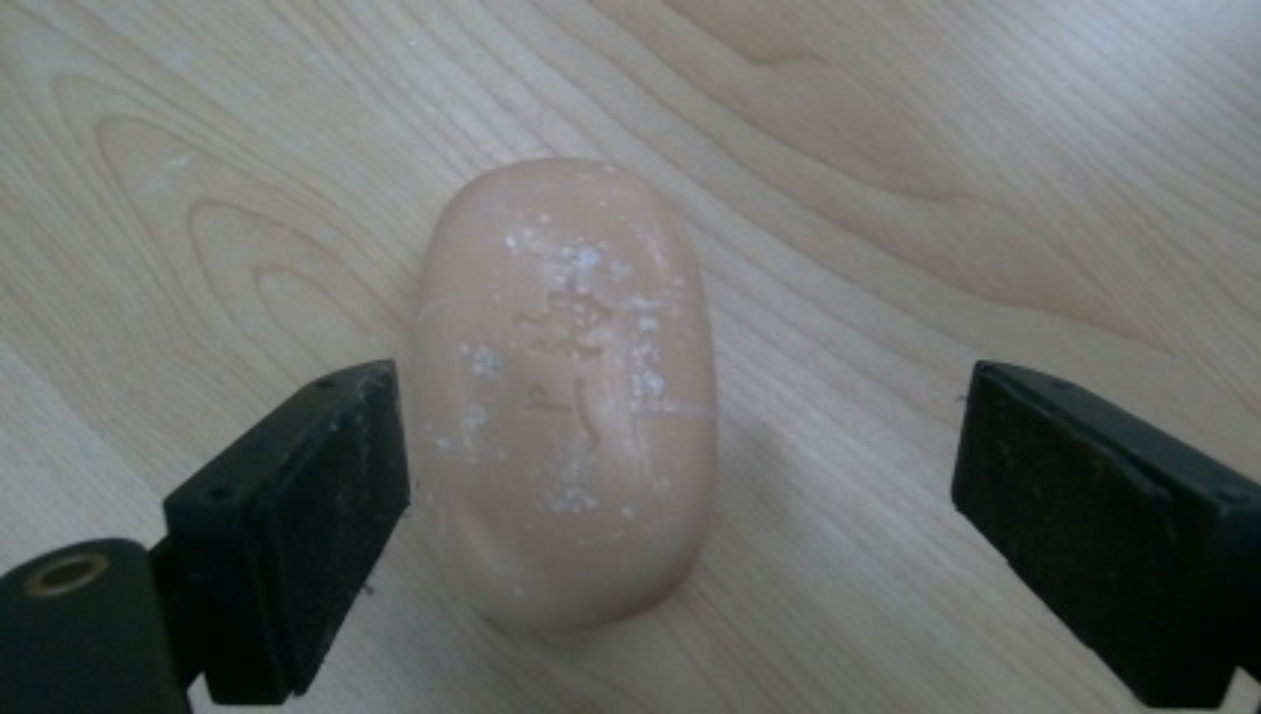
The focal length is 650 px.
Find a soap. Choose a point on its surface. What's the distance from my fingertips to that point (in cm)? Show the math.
Where the fingertips would meet: pixel (680, 394), depth ~ 11.2 cm
Soap: pixel (560, 388), depth ~ 11.4 cm
Forward = object depth - fingertip depth = 11.4 - 11.2 = 0.2 cm
Right of the fingertips ~ -2.1 cm
Down from the fingertips ~ -0.1 cm
Total distance = sqrt(forward**2 + right**2 + down**2) = sqrt(0.2**2 + (-2.1)**2 + (-0.1)**2) = 2.1 cm
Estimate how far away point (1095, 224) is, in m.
0.156
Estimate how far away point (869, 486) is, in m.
0.141
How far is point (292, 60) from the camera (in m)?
0.152
